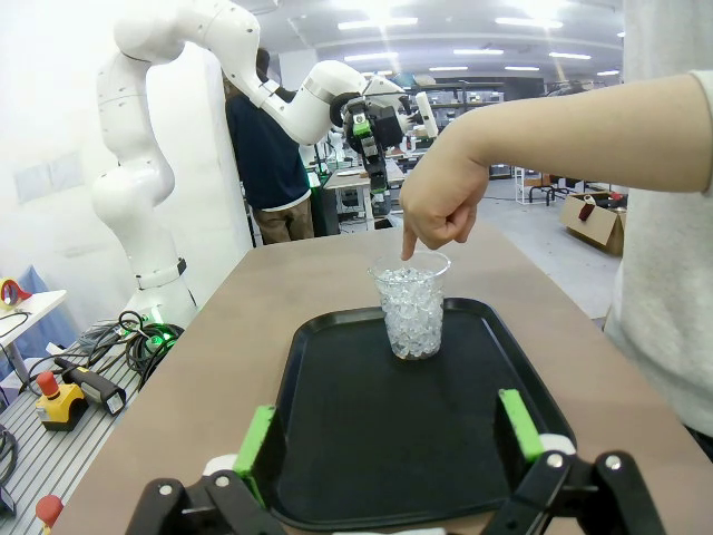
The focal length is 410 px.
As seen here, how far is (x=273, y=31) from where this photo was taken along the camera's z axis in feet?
14.528

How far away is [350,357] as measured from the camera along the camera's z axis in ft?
1.514

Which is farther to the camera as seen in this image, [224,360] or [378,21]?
[378,21]

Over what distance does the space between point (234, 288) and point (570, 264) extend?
2.666m

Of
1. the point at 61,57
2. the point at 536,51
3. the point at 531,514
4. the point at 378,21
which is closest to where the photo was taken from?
the point at 531,514

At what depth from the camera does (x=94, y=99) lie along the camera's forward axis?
167.6cm

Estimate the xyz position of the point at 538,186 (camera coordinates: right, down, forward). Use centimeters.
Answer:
(228.0, -112.4, 441.1)

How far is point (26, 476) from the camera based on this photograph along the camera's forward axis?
0.449 metres

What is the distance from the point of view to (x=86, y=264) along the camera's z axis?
6.547ft

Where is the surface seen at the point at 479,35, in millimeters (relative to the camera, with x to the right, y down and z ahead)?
(1920, -3577, 4964)

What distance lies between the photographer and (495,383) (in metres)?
0.367

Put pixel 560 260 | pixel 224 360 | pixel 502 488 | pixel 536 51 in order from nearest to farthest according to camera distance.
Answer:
1. pixel 502 488
2. pixel 224 360
3. pixel 560 260
4. pixel 536 51

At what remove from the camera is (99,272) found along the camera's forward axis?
6.614 ft

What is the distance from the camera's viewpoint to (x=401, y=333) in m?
0.427

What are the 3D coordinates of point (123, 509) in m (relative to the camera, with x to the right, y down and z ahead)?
(-0.197, 0.201, 0.279)

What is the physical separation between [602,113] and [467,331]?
299 millimetres

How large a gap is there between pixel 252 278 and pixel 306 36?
205.95 inches

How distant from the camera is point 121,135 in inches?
26.99

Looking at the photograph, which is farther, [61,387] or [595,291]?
[595,291]

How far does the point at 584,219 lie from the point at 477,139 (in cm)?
322.7

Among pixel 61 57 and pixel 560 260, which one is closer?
pixel 61 57

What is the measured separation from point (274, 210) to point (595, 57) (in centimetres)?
629.9

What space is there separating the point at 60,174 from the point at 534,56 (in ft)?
20.623
